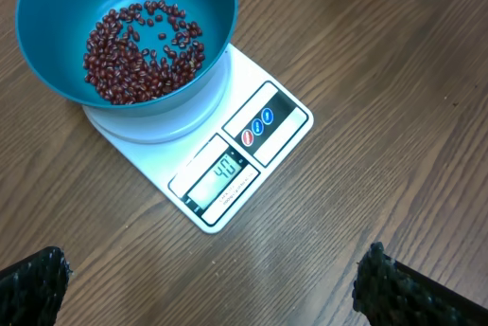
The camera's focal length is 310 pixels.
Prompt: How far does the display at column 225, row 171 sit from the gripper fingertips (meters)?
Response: 0.186 meters

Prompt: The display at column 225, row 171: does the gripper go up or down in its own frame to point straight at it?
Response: down

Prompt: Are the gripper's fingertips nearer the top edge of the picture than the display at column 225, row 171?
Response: no

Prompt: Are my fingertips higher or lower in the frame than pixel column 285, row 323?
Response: higher

